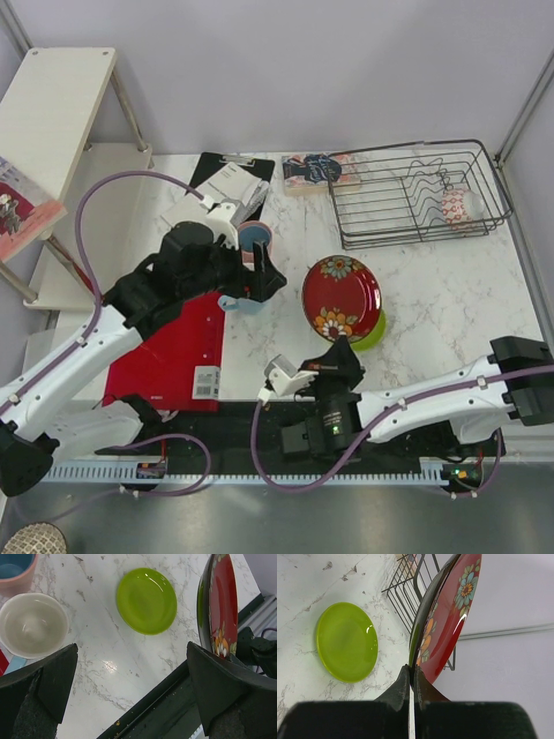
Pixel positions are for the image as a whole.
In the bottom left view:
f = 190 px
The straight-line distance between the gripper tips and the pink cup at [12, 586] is 7.3 inches.
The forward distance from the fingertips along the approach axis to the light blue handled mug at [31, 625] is 5.0 inches.
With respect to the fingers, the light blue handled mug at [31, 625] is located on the left.
